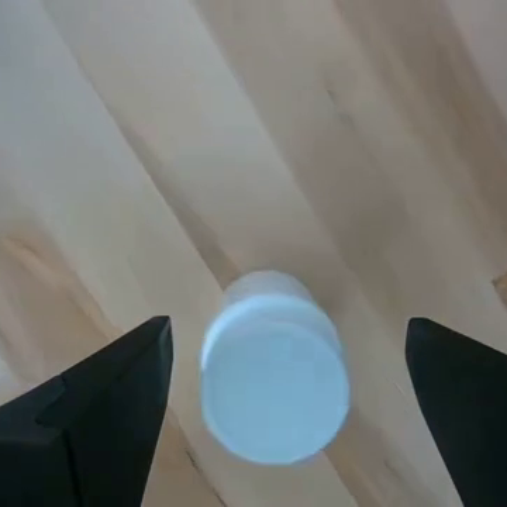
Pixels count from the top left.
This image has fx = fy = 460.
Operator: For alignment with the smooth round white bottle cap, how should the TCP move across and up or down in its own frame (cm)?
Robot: 0.3 cm left / 1.9 cm down
